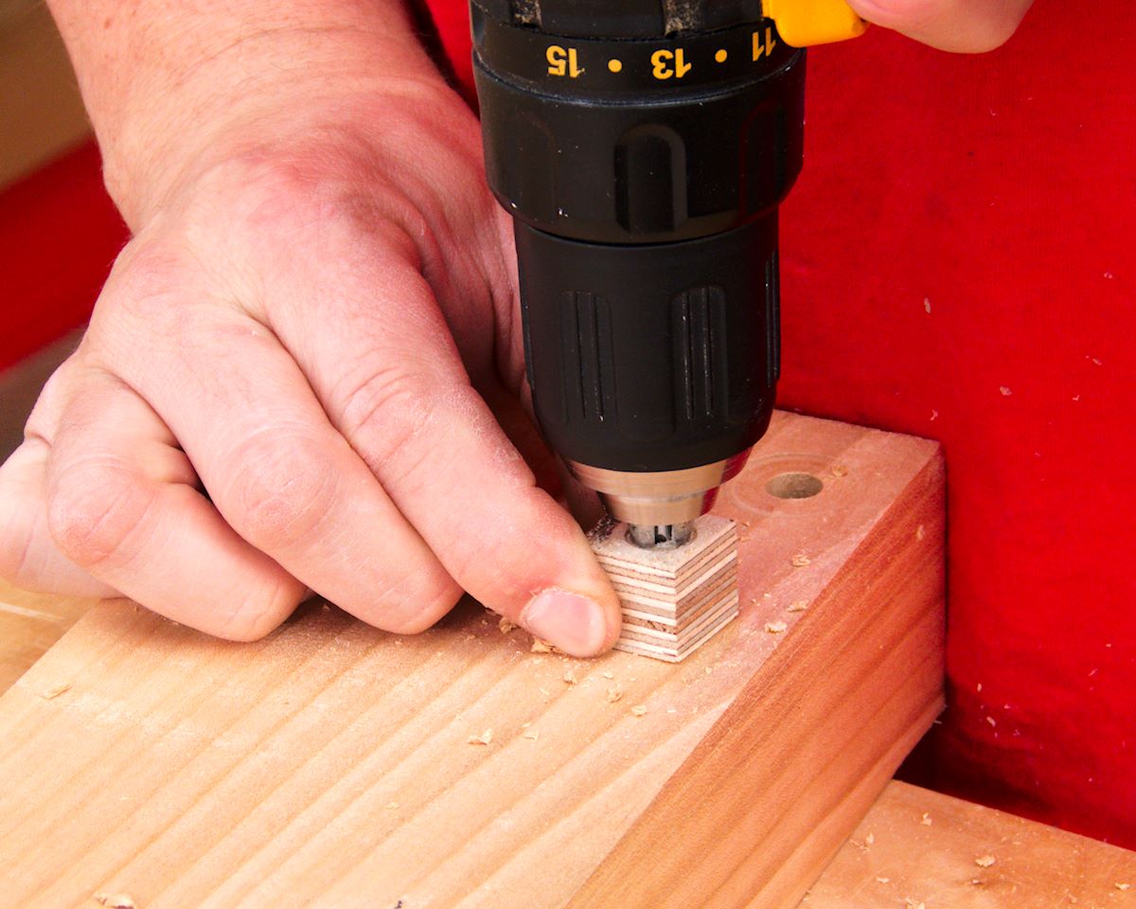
Depth of the spot at <231, 607> from the viewer?
a. 9.7 cm
b. 37.3 cm
c. 19.0 cm
Answer:
b
is the plywood block at <672, 587> nearer to camera compared to the spot at <182, 82>
a. No
b. Yes
Answer:
b
What distance is the spot at <242, 602> from the camera at?
a. 37.4 cm
b. 79.1 cm
c. 167.6 cm
Answer:
a
Distance of the spot at <152, 323> from camera < 80 cm?
a. No
b. Yes
Answer:
b
How far from the plywood block at <672, 587> is the spot at <231, 607>?
a. 4.9 cm
b. 7.6 cm
Answer:
b
what is distance between the spot at <182, 82> and the spot at <242, 602>
a. 19.5 cm
b. 13.5 cm
c. 9.4 cm
d. 28.2 cm
Answer:
b
